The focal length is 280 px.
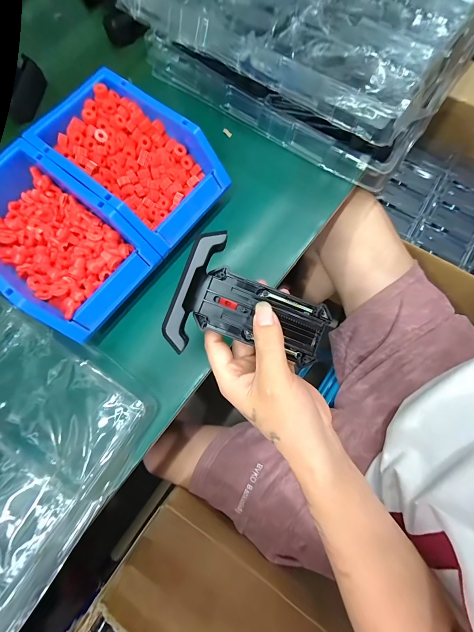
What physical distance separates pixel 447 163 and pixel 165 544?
0.933 m

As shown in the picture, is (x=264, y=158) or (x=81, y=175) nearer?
(x=81, y=175)

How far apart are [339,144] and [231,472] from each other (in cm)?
49.5

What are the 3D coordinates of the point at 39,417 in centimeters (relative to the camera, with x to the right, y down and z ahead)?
(-20.6, 10.6, 28.9)

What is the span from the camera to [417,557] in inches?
9.38

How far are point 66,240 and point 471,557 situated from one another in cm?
45.0

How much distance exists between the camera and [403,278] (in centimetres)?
39.6

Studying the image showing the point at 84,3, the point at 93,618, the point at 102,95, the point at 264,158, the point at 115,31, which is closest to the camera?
the point at 93,618

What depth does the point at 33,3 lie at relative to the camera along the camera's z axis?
1.579 ft

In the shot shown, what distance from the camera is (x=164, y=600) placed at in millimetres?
272

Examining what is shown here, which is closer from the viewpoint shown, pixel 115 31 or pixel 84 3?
pixel 115 31

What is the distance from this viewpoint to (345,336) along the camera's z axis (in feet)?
1.656

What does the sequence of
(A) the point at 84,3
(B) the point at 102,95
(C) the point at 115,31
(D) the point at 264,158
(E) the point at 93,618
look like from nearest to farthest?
(E) the point at 93,618, (B) the point at 102,95, (D) the point at 264,158, (C) the point at 115,31, (A) the point at 84,3

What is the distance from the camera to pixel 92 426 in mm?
279

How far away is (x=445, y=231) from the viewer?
2.054ft

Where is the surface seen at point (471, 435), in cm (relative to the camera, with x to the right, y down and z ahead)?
(24.0, 12.3, 28.4)

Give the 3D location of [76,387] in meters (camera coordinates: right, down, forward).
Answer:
(-0.162, 0.072, 0.282)

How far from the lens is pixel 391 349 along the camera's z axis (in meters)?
0.429

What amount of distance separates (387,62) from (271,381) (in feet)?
1.222

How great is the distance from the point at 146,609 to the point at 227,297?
0.291 meters

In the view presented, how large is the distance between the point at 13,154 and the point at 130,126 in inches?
4.79

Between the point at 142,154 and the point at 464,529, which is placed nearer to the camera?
the point at 464,529

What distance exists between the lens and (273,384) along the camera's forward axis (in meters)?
0.191
